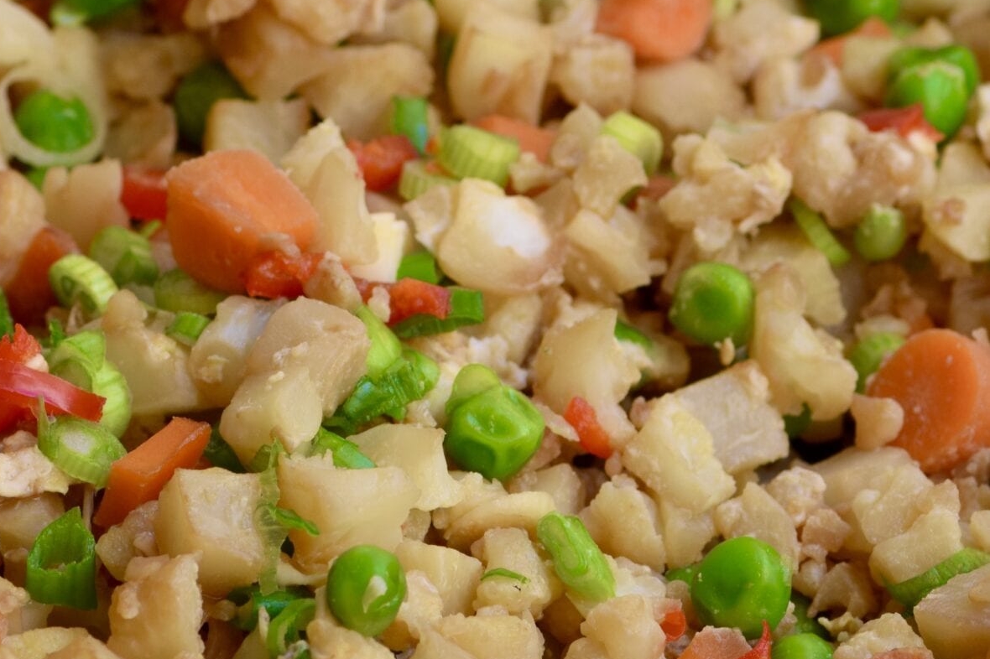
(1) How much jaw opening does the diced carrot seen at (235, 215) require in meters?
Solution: 0.014 metres
